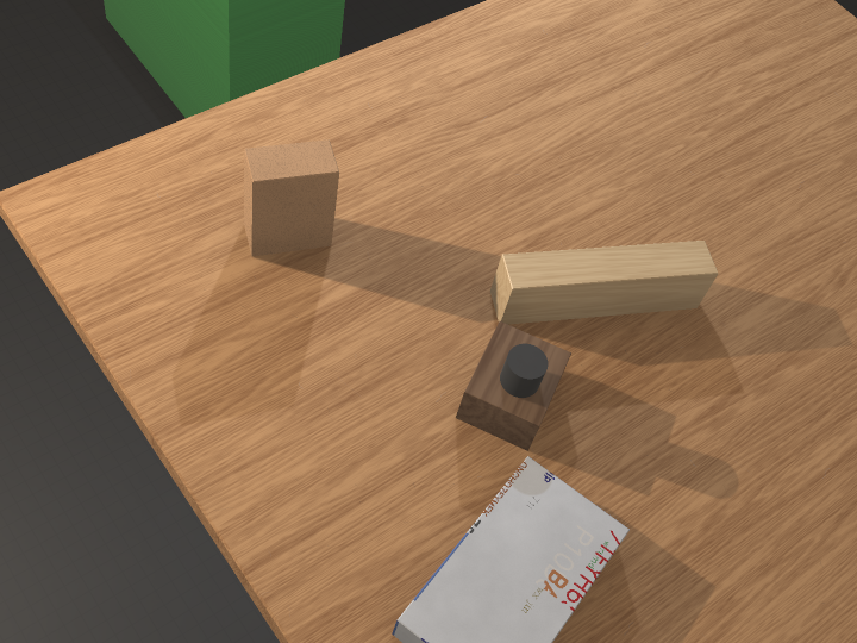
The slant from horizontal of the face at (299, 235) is 90 degrees.
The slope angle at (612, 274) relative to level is 1 degree.
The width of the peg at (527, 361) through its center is 3 centimetres.
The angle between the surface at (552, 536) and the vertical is 90 degrees.
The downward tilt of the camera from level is 55 degrees.
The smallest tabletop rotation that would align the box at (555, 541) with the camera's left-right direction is 53 degrees.
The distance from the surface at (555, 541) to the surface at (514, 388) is 12 centimetres.
